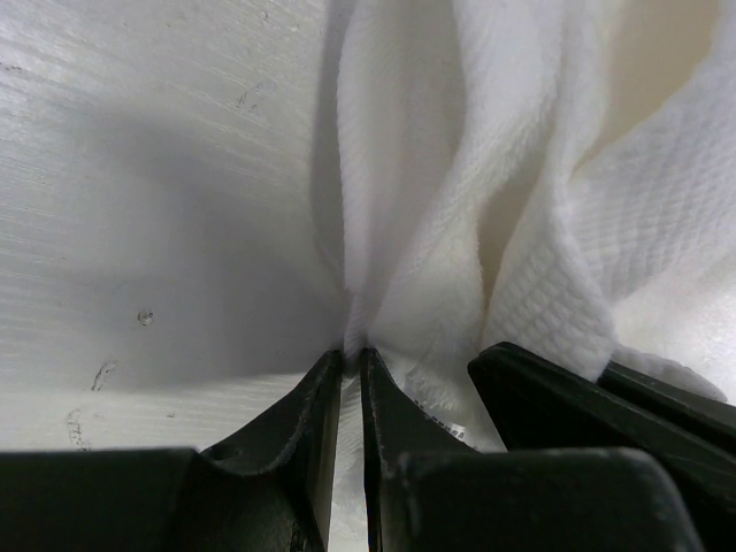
what is distance of the spot at pixel [148, 129] to the camera
Options: 1.9 centimetres | 8.9 centimetres | 4.1 centimetres
8.9 centimetres

Please verify whether the lens is less than 24 centimetres from the spot at pixel [595, 169].
Options: Yes | No
Yes

What's the depth to the spot at pixel [94, 236]?
Options: 9.7 centimetres | 15.9 centimetres
9.7 centimetres

Compute the depth of the spot at pixel [383, 216] in camera coordinates.
Options: 21.8 centimetres | 11.7 centimetres | 6.3 centimetres | 40.3 centimetres
11.7 centimetres

